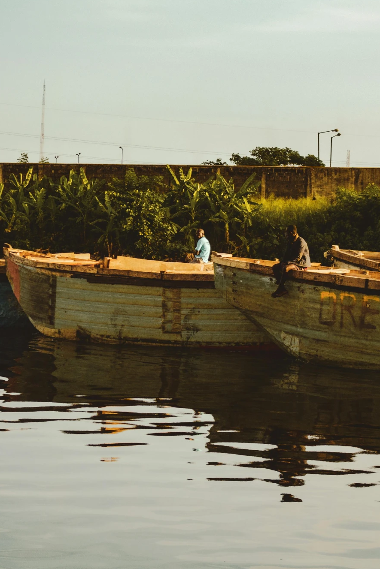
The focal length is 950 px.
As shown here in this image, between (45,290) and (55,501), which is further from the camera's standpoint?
(45,290)

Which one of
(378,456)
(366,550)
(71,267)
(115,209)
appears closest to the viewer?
(366,550)

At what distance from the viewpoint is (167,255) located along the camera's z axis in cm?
2428

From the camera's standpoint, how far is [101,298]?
576 inches

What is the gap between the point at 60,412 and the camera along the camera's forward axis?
9745mm

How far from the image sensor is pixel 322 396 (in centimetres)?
1095

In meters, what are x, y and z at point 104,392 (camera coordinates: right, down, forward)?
(-0.99, 1.26, 11.07)

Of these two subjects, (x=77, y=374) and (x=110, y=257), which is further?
(x=110, y=257)

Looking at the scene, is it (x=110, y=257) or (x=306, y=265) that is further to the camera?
(x=110, y=257)

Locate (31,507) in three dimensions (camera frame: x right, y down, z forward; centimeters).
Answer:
(-97, 137, 589)

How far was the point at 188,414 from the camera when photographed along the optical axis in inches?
384

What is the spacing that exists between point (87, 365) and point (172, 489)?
272 inches

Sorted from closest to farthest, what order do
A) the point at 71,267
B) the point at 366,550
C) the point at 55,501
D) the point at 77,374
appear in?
the point at 366,550 → the point at 55,501 → the point at 77,374 → the point at 71,267

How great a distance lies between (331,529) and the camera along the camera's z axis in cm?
555

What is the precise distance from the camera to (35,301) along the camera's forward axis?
50.8 ft

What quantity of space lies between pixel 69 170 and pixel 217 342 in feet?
49.1

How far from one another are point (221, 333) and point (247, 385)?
9.30 feet

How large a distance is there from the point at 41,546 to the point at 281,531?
1.38 metres

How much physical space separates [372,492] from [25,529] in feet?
7.93

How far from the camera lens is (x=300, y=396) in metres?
11.0

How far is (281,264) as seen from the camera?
1286 centimetres

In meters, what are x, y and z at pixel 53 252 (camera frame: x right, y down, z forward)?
(-3.81, -0.89, 26.46)

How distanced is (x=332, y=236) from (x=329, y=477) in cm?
1839
